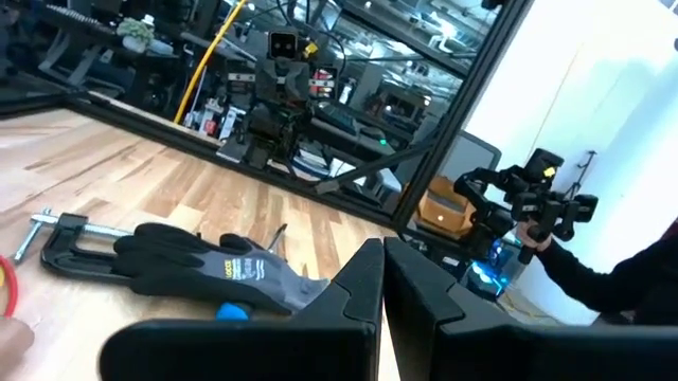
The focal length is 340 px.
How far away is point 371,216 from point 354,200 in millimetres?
62

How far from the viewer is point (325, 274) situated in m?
0.506

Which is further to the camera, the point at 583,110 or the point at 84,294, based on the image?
the point at 583,110

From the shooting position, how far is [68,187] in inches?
16.56

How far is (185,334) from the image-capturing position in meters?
0.035

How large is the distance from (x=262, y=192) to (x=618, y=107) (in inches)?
128.74

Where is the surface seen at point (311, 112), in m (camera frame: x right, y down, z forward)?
(-0.098, -0.262, 1.108)

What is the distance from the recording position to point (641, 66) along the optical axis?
2693 mm

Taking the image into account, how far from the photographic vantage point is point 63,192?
41.0cm

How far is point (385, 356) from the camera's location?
39.7 centimetres

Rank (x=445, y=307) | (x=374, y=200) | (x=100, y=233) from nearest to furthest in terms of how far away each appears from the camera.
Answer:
(x=445, y=307)
(x=100, y=233)
(x=374, y=200)

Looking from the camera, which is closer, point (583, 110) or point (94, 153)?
point (94, 153)

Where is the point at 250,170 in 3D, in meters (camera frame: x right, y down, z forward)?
(-0.196, -0.049, 0.734)

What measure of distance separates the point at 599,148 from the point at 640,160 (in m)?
0.287

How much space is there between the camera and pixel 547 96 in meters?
2.813

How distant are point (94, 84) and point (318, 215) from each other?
102.68 inches

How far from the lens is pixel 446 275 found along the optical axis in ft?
0.247

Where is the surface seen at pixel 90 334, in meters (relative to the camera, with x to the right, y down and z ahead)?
(-0.198, 0.111, 0.266)

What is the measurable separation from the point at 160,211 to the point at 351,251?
0.316m

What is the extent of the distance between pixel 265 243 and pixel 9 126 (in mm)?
407

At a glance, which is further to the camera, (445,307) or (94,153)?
(94,153)

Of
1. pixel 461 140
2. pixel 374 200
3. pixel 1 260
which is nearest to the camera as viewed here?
pixel 1 260

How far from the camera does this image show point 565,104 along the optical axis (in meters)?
2.811
